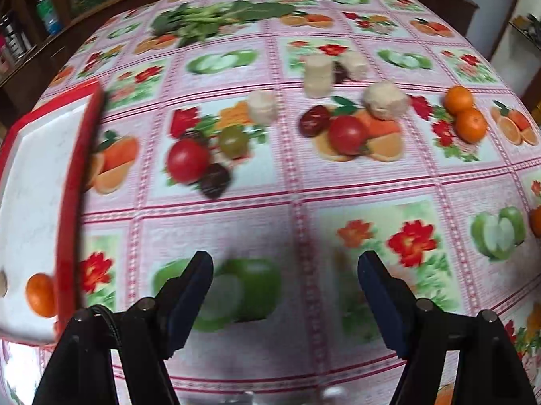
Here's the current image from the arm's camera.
Between the dark red tomato at pixel (189, 158) and the dark red fruit at pixel (315, 121), how far is it, in inches? Digits only.

3.9

How wide do my fingers need to spread to hold the dark red fruit at pixel (315, 121), in inches? Digits only.

0.8

Quick one: depth of the dark red fruit at pixel (315, 121), in inches? Digits only.

7.3

